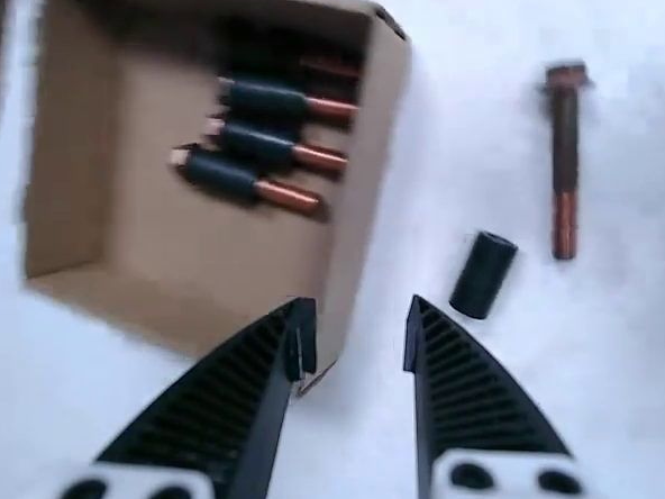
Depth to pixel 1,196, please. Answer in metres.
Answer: ~0.315 metres
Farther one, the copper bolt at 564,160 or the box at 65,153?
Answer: the box
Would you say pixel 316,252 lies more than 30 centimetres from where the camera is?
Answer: no
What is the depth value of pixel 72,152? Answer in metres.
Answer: ~0.254 metres
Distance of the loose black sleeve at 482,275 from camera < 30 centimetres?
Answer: yes
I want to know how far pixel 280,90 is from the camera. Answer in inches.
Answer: ~8.8 inches
